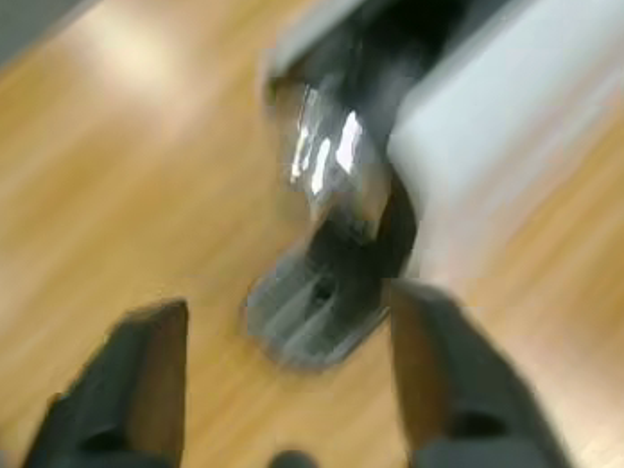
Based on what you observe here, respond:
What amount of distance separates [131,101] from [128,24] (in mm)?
82

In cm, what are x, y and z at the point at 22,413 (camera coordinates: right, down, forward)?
(-21.1, 12.8, 36.2)

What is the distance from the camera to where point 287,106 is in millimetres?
227

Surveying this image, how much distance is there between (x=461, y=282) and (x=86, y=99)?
1.143ft

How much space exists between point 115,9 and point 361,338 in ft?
1.253

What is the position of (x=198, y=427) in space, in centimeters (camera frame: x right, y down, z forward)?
(-7.9, 13.4, 35.1)

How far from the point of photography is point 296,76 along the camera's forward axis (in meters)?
0.218

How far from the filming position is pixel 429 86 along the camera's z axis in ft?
0.642

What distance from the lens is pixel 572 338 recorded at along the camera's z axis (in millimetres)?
364

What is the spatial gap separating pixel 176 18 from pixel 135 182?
163 mm

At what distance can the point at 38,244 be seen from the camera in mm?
422

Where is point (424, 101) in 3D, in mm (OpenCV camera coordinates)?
(38, -44, 194)

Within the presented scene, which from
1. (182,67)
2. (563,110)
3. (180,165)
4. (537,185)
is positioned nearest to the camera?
(563,110)

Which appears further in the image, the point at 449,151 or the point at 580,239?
the point at 580,239

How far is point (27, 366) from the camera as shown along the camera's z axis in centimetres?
37.8

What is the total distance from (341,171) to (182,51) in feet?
1.089

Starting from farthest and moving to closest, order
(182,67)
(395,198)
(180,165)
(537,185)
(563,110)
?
1. (182,67)
2. (180,165)
3. (537,185)
4. (563,110)
5. (395,198)

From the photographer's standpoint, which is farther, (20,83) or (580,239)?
(20,83)

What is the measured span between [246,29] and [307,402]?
32.9cm

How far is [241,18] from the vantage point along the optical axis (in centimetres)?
50.8

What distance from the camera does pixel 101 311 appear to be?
0.393m

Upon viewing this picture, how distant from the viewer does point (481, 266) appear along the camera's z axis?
392 mm

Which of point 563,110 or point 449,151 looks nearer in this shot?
point 449,151
